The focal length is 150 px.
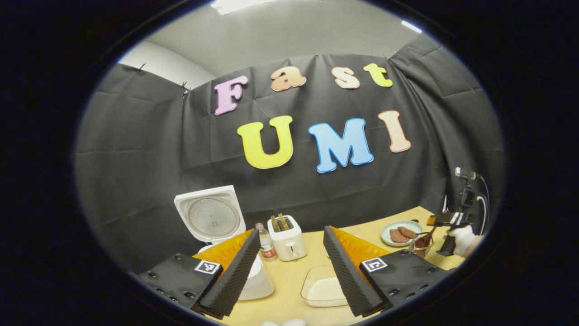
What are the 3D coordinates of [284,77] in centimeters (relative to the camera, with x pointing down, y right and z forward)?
(-71.8, -4.1, 87.4)

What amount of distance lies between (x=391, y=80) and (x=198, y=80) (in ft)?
8.727

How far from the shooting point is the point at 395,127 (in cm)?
73.7

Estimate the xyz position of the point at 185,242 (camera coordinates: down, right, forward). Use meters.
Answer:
(0.634, -0.747, 0.676)

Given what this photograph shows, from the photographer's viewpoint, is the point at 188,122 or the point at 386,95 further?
the point at 188,122

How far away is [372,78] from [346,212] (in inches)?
42.82

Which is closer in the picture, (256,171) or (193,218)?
(193,218)

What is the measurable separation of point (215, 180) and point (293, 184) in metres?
0.550

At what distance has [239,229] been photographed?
1.764ft

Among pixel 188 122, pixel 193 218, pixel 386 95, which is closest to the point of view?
pixel 193 218

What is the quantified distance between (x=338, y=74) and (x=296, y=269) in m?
1.322

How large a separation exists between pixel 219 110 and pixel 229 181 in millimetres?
610

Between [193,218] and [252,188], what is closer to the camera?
[193,218]

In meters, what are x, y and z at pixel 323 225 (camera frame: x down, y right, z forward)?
(0.449, 0.220, 0.849)

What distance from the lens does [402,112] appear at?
0.722m

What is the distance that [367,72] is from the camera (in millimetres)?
750

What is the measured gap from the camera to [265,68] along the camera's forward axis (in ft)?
2.970

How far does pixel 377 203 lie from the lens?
786mm

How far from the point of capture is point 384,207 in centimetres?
77.7

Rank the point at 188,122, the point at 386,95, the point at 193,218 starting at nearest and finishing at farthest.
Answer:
the point at 193,218 → the point at 386,95 → the point at 188,122

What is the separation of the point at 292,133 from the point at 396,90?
887mm

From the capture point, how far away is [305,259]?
0.529 meters

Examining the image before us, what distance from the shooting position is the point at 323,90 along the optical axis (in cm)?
82.4
